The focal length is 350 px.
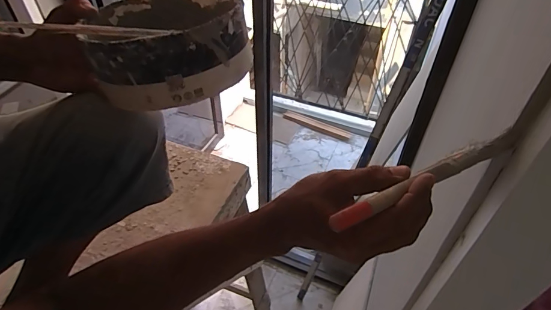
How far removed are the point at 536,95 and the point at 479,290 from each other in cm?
27.6

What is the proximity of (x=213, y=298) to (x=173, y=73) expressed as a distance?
160.6 centimetres

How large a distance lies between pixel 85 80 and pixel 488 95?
667 millimetres

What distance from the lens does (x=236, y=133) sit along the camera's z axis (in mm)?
2602

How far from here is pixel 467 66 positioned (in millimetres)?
664

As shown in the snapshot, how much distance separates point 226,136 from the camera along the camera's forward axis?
2557 millimetres

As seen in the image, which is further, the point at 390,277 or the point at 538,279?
the point at 390,277

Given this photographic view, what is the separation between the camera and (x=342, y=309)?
1676 mm

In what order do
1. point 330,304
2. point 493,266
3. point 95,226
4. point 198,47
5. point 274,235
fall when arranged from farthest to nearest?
point 330,304 → point 95,226 → point 493,266 → point 198,47 → point 274,235

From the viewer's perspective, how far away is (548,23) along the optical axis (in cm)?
55.1

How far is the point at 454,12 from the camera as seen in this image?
782 millimetres

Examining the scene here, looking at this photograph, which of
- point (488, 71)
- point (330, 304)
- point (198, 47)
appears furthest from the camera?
point (330, 304)

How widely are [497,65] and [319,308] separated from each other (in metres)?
1.435

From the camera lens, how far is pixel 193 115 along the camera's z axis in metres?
2.701

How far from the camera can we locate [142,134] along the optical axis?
0.470 metres

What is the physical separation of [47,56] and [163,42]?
0.663ft

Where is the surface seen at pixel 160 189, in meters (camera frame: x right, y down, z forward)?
(-0.175, 0.052, 0.538)

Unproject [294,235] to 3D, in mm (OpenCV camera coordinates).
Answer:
(16, 68, 294)

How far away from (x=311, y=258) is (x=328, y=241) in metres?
1.636

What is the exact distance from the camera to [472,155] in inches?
11.59

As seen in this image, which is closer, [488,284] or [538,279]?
[538,279]

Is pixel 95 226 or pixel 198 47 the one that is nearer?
pixel 198 47

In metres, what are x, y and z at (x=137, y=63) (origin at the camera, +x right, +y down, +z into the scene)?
(-0.130, -0.086, 0.331)
